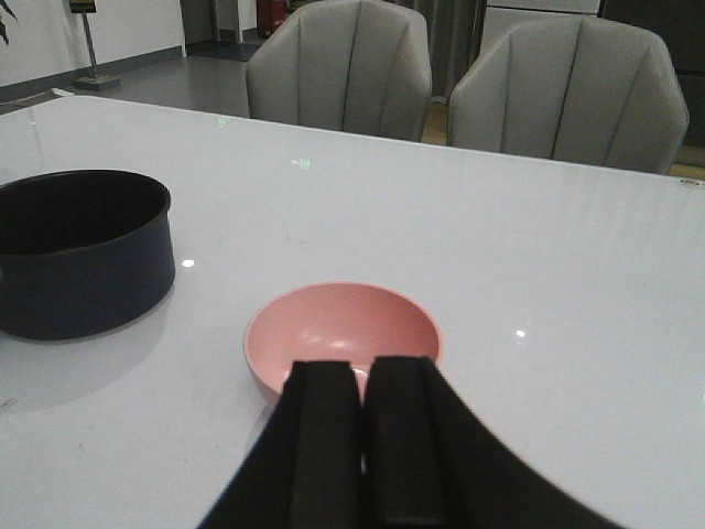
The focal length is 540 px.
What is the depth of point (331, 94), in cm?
140.8
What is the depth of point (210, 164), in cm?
78.9
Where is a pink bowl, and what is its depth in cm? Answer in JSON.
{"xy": [350, 322], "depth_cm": 42.3}
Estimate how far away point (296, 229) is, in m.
0.621
